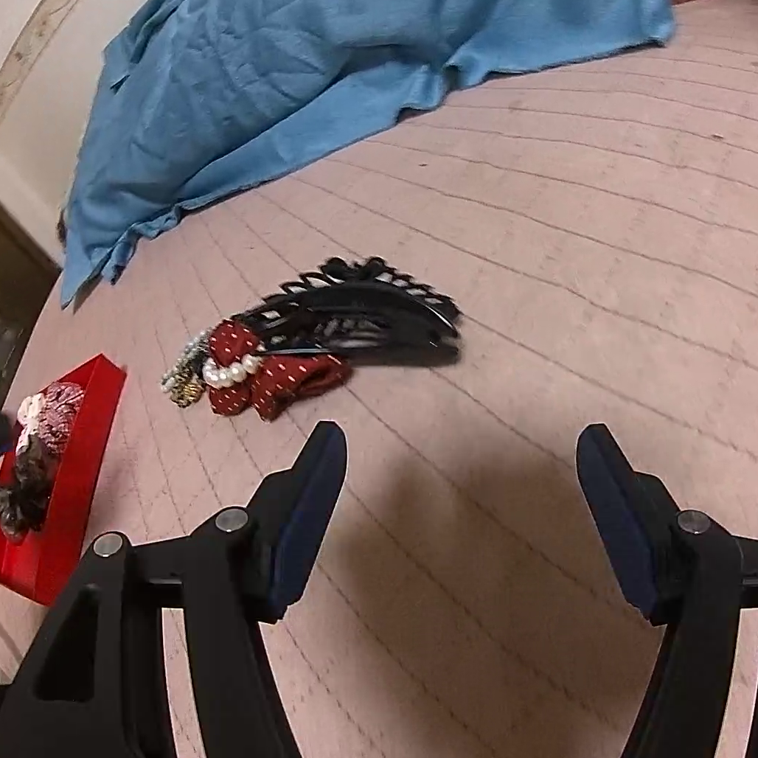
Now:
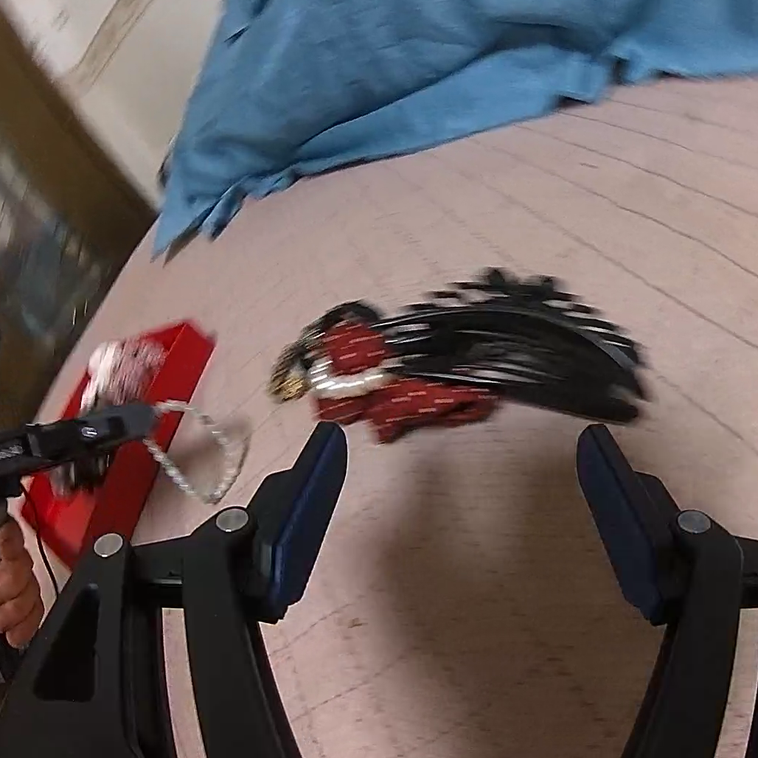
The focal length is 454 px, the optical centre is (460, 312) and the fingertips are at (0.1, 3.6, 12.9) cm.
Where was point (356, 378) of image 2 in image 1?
[234, 368]
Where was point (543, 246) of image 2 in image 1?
[383, 238]
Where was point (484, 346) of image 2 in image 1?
[331, 320]
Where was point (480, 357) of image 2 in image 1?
[329, 330]
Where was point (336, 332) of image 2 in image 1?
[215, 333]
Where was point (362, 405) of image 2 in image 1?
[246, 392]
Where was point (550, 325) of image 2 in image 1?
[380, 293]
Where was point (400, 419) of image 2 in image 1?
[270, 392]
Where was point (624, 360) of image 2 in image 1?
[444, 313]
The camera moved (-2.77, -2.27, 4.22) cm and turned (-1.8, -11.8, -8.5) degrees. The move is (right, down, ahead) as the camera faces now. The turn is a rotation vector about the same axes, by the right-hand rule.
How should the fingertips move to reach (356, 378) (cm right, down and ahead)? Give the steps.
Same point in image 1: (234, 368)
Lens distortion: large, but it has little effect on this depth
Without the rotation = (234, 368) rotated by (1.8, 11.8, 8.5) degrees = (337, 325)
Parallax in y = 325 - 378 = -53 px
Pixels from centre = 325 - 312 = 13 px
Depth = (focal length · move down - pixels from centre · move ahead) / parallax = (454 · (-2.27) - 13 · 4.22) / (-53) = (-1030.58 - 54.86) / (-53) = -1085.44 / (-53) = 20.5 cm
Right of the camera = (x - centre x) · depth / focal length = (356 - 460) · 20.5 / 454 = -4.7 cm
Down from the camera = (y - centre y) · depth / focal length = (378 - 312) · 20.5 / 454 = 3.0 cm
Offset = (right, down, depth) - fingertips = (-4.7, 3.0, 20.5) - (0.1, 3.6, 12.9) = (-4.8, -0.6, 7.6) cm
Between the fingers? no
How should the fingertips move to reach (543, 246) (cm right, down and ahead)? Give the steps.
Same point in image 1: (383, 238)
Lens distortion: small
Without the rotation = (383, 238) rotated by (1.8, 11.8, 8.5) degrees = (489, 221)
Parallax in x = 489 - 543 = -54 px
Pixels from centre = 489 - 460 = 29 px
Depth = (focal length · move right - pixels from centre · move ahead) / parallax = (454 · (-2.77) - 29 · 4.22) / (-54) = (-1257.58 - 122.38) / (-54) = -1379.96 / (-54) = 25.6 cm
Right of the camera = (x - centre x) · depth / focal length = (543 - 460) · 25.6 / 454 = 4.7 cm
Down from the camera = (y - centre y) · depth / focal length = (246 - 312) · 25.6 / 454 = -3.7 cm
Offset = (right, down, depth) - fingertips = (4.7, -3.7, 25.6) - (0.1, 3.6, 12.9) = (4.6, -7.3, 12.7) cm
Between the fingers? no
